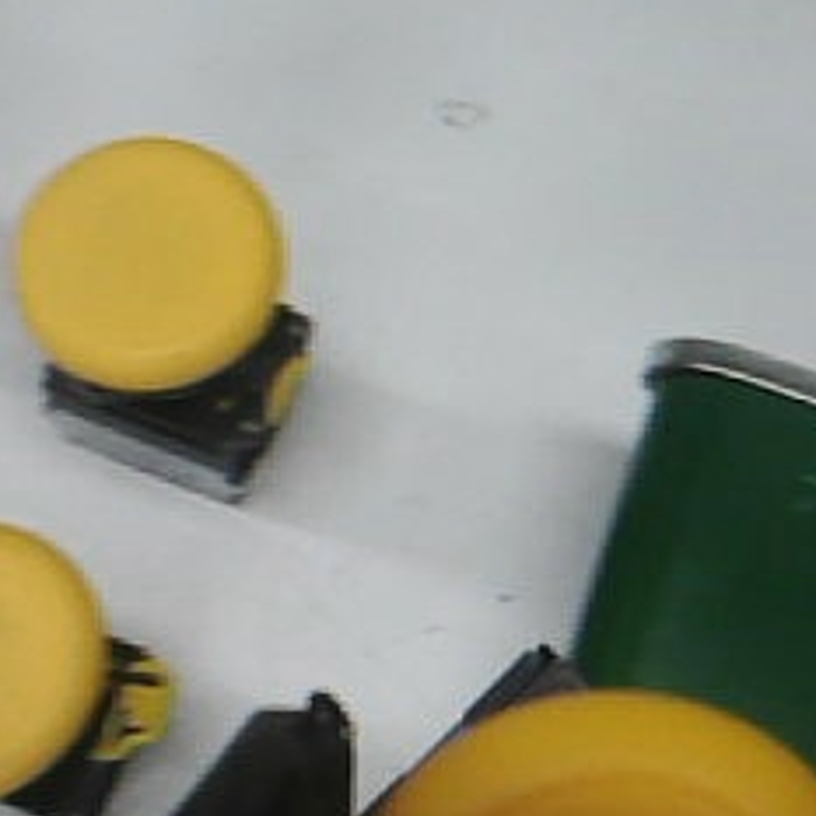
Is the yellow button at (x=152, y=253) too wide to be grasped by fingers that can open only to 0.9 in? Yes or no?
Yes.
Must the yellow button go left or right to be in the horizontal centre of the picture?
right
